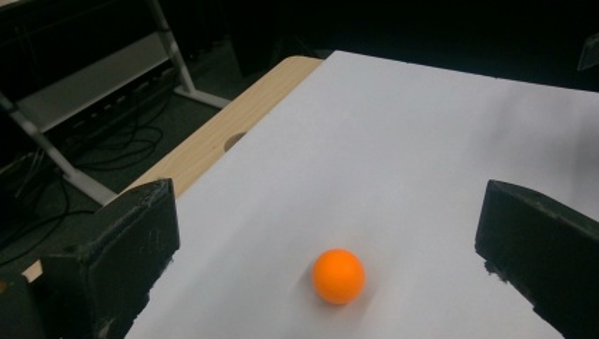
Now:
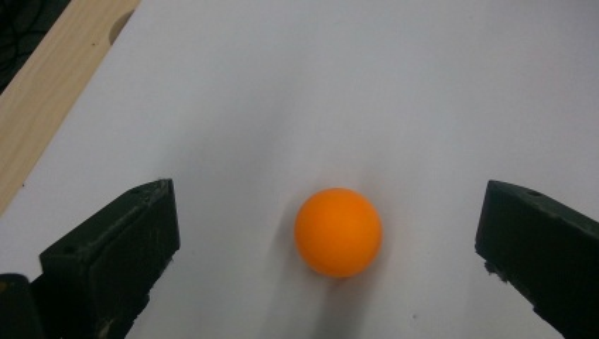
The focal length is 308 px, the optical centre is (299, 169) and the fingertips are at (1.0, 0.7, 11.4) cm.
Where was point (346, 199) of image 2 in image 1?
[346, 255]
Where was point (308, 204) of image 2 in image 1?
[323, 253]
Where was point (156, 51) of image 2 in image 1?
[252, 158]
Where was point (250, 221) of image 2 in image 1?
[286, 266]
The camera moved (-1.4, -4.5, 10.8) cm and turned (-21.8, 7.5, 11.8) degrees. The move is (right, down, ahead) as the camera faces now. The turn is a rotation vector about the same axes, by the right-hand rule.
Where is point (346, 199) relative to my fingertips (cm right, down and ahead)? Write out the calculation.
In image 1: (346, 255)
Lens distortion: small
Without the rotation = (346, 255) rotated by (21.8, -7.5, -11.8) degrees = (308, 129)
Shift in y = 129 − 199 = -70 px
Pixels from centre = 129 − 169 = -40 px
Depth = (focal length × move down − pixels from centre × move ahead) / shift = (308 × (-4.5) − (-40) × 10.8) / (-70) = (-1386 − (-432)) / (-70) = -954 / (-70) = 13.6 cm
Right of the camera = (x − centre x) × depth / focal length = (346 − 299) × 13.6 / 308 = 2.1 cm
Down from the camera = (y − centre y) × depth / focal length = (199 − 169) × 13.6 / 308 = 1.3 cm
From the fingertips = (right, down, depth) − fingertips = (2.1, 1.3, 13.6) − (1.0, 0.7, 11.4) = (1.1, 0.6, 2.2) cm
Would the fingertips close on that exact spot? no
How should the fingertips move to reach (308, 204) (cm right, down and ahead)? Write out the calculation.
In image 1: (323, 253)
Lens distortion: small
Without the rotation = (323, 253) rotated by (21.8, -7.5, -11.8) degrees = (287, 132)
Shift in y = 132 − 204 = -72 px
Pixels from centre = 132 − 169 = -37 px
Depth = (focal length × move down − pixels from centre × move ahead) / shift = (308 × (-4.5) − (-37) × 10.8) / (-72) = (-1386 − (-399.6)) / (-72) = -986.4 / (-72) = 13.7 cm
Right of the camera = (x − centre x) × depth / focal length = (308 − 299) × 13.7 / 308 = 0.4 cm
Down from the camera = (y − centre y) × depth / focal length = (204 − 169) × 13.7 / 308 = 1.6 cm
From the fingertips = (right, down, depth) − fingertips = (0.4, 1.6, 13.7) − (1.0, 0.7, 11.4) = (-0.6, 0.9, 2.3) cm
Would the fingertips close on that exact spot? no
